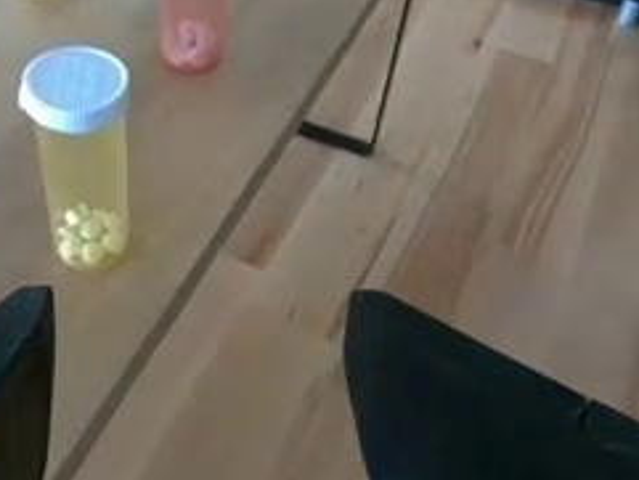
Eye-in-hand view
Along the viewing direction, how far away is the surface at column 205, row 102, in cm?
~29.7cm
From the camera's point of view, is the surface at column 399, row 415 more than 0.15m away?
no
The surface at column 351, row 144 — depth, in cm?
~51.1cm
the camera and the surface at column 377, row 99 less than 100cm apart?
yes
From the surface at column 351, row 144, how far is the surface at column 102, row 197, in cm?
~29.9cm
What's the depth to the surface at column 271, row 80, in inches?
~12.1in
